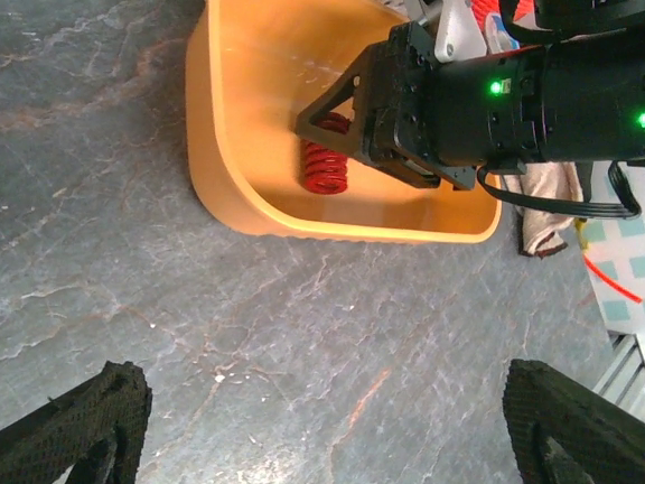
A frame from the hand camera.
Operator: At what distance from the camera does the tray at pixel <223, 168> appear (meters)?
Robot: 0.210 meters.
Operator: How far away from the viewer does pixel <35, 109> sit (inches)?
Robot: 8.7 inches.
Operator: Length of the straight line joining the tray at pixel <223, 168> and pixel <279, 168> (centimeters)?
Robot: 9.5 centimeters.
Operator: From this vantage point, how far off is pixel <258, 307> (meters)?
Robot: 0.273 meters.
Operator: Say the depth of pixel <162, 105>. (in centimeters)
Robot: 26.3 centimeters.
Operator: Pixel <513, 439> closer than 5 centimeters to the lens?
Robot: No.
